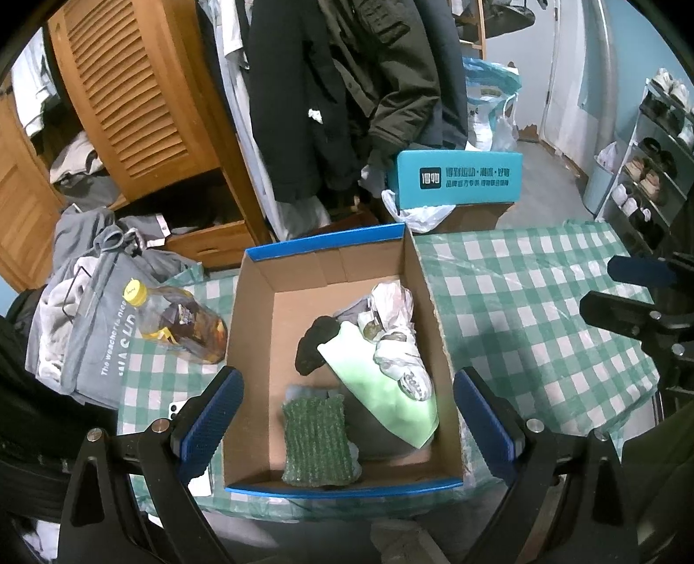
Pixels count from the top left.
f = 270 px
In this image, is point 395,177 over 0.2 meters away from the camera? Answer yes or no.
Yes
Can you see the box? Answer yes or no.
Yes
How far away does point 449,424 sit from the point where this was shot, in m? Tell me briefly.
About 0.226 meters from the camera.
